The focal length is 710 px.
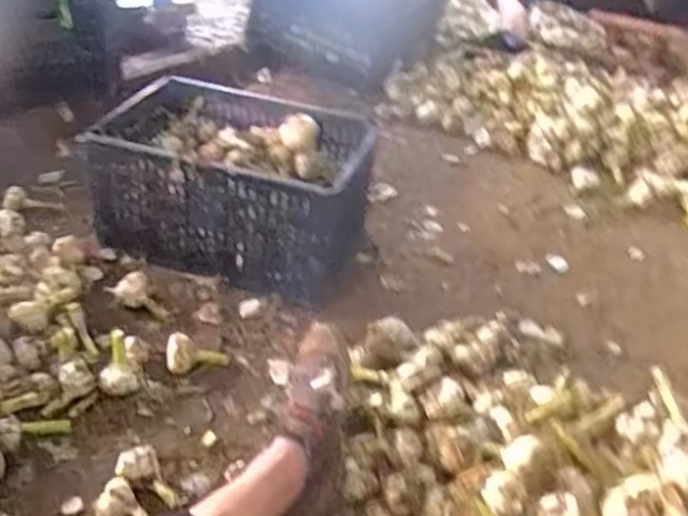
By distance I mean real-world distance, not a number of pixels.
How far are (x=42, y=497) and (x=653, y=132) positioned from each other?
1.717 metres

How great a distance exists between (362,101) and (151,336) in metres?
1.102

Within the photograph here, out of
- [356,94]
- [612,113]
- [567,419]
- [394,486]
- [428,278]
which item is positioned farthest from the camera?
[356,94]

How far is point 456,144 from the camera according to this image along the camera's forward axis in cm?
181.6

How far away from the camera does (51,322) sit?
40.50 inches

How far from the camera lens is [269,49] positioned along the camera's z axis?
2.102m

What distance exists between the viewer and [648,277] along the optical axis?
4.753ft

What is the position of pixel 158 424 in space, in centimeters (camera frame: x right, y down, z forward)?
(-25.5, 22.9, 95.9)

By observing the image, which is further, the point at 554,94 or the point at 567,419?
the point at 554,94

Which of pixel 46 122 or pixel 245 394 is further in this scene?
pixel 46 122

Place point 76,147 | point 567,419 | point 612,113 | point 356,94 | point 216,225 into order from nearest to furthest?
point 567,419
point 216,225
point 76,147
point 612,113
point 356,94

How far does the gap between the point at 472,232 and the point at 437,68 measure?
31.33 inches

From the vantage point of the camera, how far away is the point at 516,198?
1632mm

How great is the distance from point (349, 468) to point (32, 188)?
3.113ft

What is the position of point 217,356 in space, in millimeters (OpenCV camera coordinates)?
(-195, 150, 1077)

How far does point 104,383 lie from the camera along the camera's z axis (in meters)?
0.971

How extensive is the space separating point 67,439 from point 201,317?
1.028 feet

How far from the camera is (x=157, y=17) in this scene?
189.0 centimetres

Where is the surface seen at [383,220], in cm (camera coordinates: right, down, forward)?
(7.7, -7.6, 145.9)

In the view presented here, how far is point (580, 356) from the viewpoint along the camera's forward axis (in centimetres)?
124.3

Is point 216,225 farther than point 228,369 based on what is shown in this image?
Yes

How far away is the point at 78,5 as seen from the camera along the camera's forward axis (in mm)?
1471

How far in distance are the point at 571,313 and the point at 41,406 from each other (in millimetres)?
933
